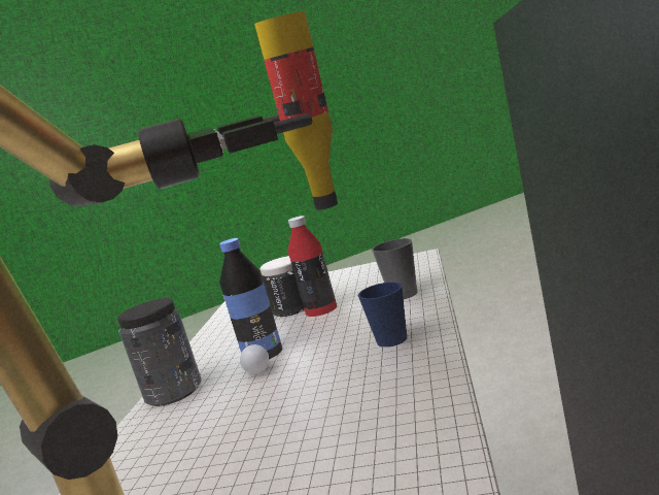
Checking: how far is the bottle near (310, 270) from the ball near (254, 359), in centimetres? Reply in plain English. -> Looks like 23.6cm.
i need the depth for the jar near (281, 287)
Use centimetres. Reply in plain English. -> The jar near (281, 287) sits about 107.5cm away.
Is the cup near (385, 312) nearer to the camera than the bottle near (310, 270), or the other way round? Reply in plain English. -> The cup is in front.
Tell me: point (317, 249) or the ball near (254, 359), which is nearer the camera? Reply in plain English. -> The ball near (254, 359), by the look of it.
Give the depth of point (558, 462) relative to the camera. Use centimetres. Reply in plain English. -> Estimated at 161.6cm.
